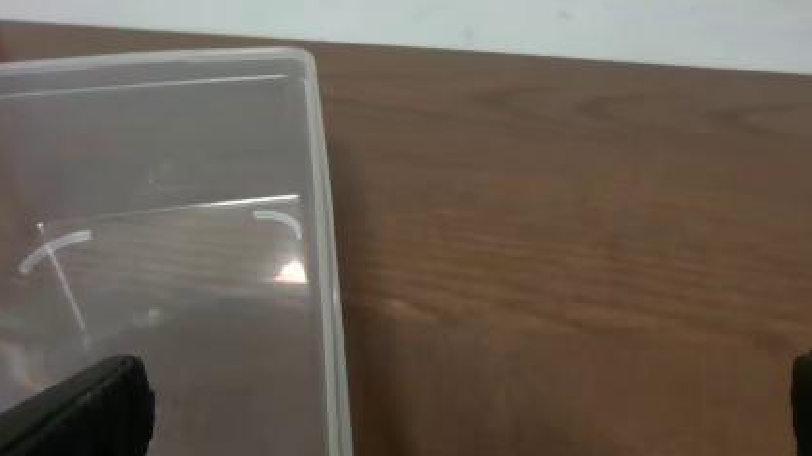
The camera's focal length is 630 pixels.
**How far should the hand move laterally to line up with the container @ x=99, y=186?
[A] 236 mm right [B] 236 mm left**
B

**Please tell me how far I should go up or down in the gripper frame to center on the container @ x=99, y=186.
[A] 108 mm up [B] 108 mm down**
B

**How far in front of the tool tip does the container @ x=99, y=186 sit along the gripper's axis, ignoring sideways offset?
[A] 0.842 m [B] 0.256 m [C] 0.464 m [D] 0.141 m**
B

